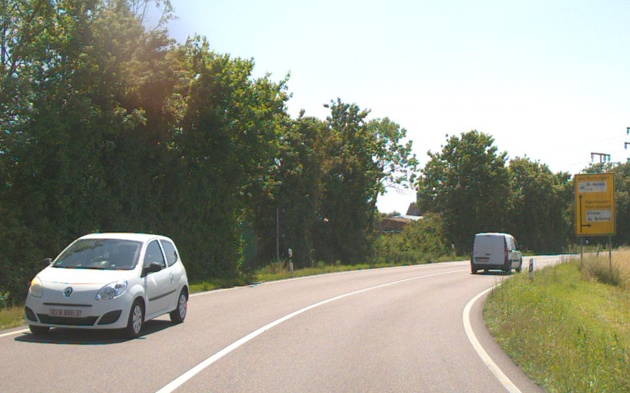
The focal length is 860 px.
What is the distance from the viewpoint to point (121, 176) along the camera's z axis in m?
23.1

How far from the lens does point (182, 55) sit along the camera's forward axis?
27060 mm

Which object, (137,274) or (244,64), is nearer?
(137,274)

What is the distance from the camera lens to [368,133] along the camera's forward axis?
48938 mm

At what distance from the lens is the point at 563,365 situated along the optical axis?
9844 millimetres

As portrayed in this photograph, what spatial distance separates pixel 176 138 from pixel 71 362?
1698 cm

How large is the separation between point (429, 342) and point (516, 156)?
6276cm

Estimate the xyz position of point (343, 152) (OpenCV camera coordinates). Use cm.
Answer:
(142, -209, 4290)

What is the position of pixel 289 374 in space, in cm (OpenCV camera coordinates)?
(-29, 191, 962)

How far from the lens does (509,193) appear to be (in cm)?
6542

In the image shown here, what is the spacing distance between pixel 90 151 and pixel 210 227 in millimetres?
8319

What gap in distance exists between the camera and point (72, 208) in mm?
21095

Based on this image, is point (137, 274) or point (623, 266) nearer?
point (137, 274)

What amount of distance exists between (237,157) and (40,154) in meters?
11.6

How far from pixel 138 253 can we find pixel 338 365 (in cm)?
490

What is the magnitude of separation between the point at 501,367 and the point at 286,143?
2258 centimetres

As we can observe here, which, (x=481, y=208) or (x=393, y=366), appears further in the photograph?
(x=481, y=208)

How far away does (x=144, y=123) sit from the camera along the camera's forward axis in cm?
2169

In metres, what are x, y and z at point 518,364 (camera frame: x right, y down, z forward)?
(2.57, 2.02, 10.81)

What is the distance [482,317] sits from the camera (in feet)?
56.9

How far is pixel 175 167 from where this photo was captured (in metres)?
26.7

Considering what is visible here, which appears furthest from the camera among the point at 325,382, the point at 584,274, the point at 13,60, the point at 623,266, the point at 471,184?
the point at 471,184

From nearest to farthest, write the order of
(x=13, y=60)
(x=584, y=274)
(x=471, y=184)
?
(x=13, y=60)
(x=584, y=274)
(x=471, y=184)
